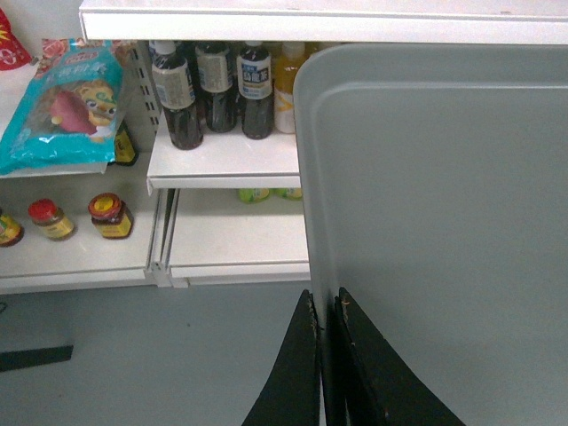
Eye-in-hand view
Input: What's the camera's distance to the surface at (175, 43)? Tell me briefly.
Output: 24.0 inches from the camera.
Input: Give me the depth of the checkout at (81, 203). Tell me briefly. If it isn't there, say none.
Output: none
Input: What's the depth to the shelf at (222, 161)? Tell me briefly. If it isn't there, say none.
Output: Estimated at 28.6 inches.
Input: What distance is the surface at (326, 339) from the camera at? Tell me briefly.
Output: It's about 3.5 inches away.
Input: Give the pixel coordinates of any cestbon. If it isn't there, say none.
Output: none
